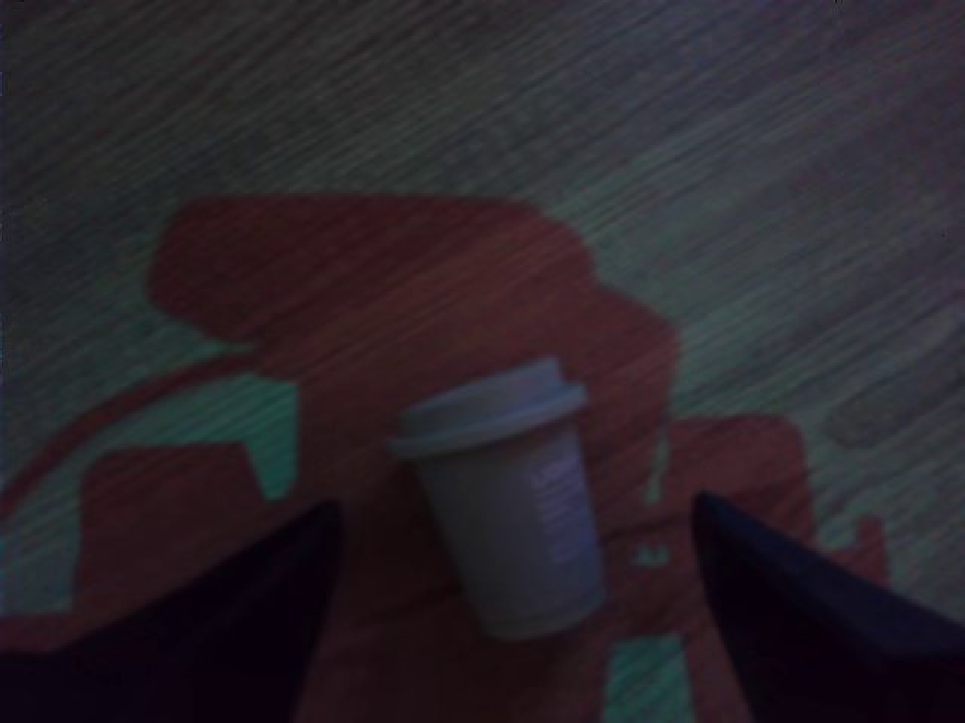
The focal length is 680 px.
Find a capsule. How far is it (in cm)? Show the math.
Pixel: (513, 503)
Edge pixels: (470, 382), (586, 615)
Size in the image = sqrt((586 - 470)**2 + (615 - 382)**2) = 260 px
True size ~ 4.4 cm
Depth = focal length * true size / size in the image = 680 * 4.4 / 260 = 11.5 cm
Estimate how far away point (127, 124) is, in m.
0.145
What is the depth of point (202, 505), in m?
0.133
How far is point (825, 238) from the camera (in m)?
0.157
